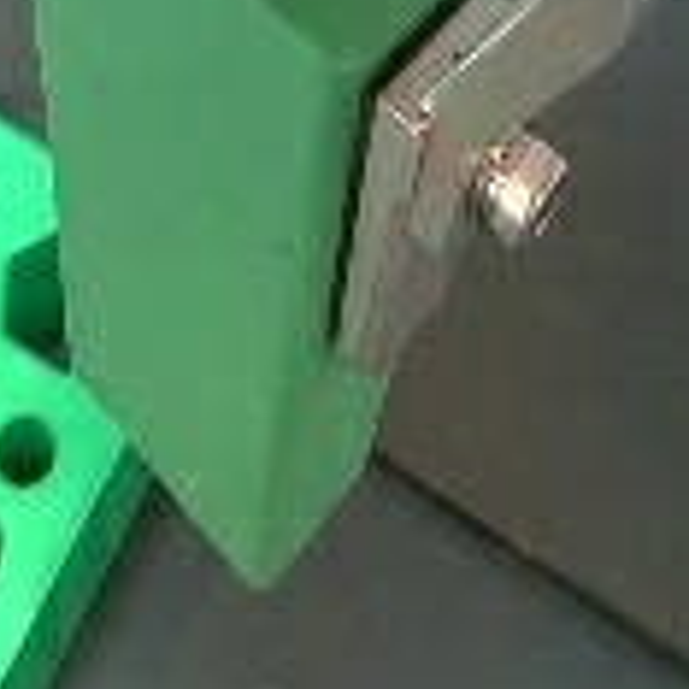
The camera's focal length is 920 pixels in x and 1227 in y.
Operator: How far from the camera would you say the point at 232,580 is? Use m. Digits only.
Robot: 0.351
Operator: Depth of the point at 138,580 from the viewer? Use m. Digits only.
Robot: 0.343
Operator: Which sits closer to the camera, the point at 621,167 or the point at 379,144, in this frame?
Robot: point at 379,144
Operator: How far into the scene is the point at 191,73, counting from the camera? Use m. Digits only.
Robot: 0.123
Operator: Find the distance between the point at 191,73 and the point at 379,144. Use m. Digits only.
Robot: 0.029
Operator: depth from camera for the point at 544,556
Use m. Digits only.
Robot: 0.371
